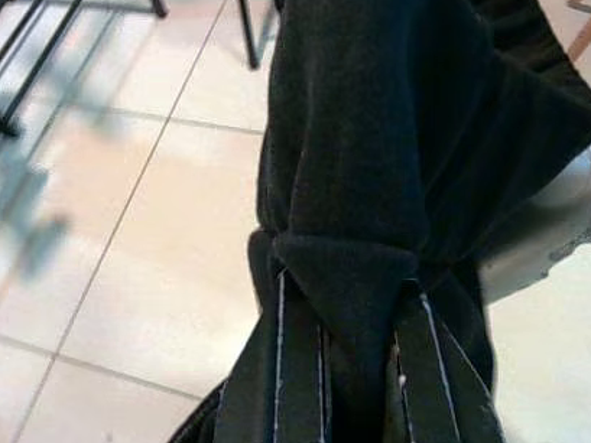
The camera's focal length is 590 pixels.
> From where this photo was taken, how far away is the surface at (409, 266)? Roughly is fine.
8cm
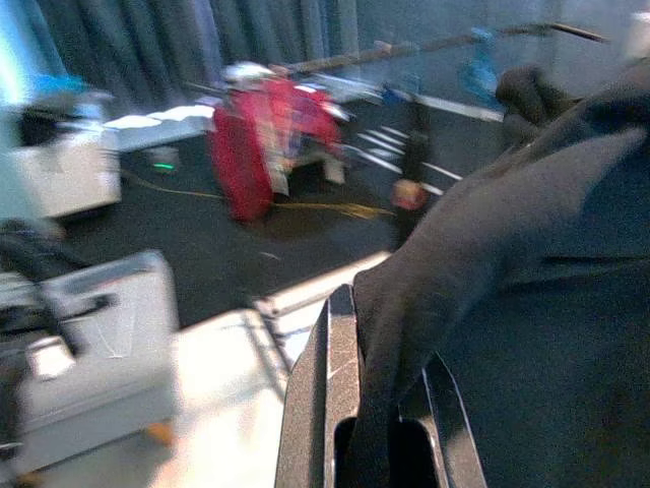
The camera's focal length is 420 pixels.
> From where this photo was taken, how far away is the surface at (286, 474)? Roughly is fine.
6cm
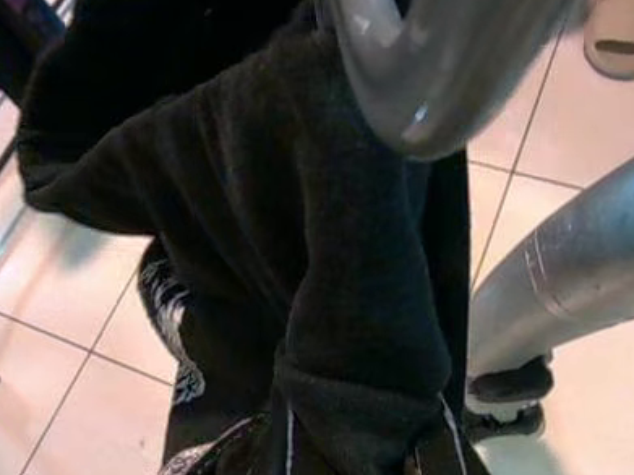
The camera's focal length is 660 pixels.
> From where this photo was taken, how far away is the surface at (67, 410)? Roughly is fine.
94cm
